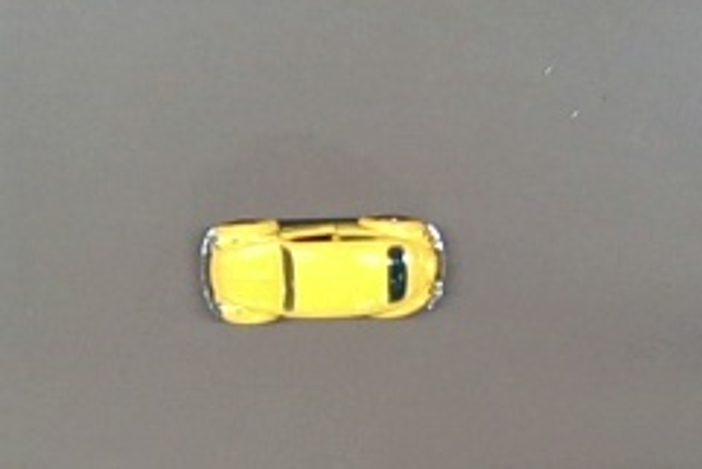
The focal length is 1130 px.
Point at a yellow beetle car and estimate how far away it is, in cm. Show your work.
Position in the image: (321, 269)
Opposite edges: (202, 272), (444, 272)
Apparent size = 444 - 202 = 242 px
True size ≈ 11.3 cm
Distance = focal length * true size / apparent size = 1130 * 11.3 / 242 = 52.8 cm
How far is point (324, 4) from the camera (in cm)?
51.0
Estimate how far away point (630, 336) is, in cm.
55.5
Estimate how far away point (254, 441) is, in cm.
56.9
